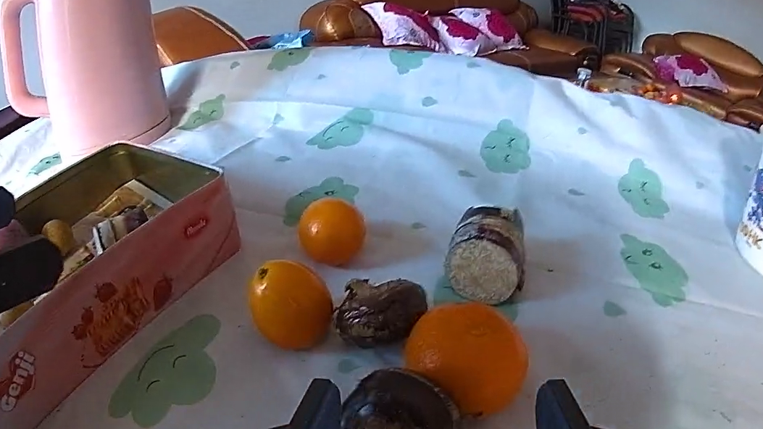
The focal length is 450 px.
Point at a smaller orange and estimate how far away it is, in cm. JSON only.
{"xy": [331, 230], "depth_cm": 22.2}
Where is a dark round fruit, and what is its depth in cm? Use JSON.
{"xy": [400, 424], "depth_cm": 13.3}
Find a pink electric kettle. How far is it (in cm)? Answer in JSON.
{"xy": [106, 106], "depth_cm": 31.9}
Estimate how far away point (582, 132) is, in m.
0.356
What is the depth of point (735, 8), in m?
2.657
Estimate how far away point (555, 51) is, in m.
2.928
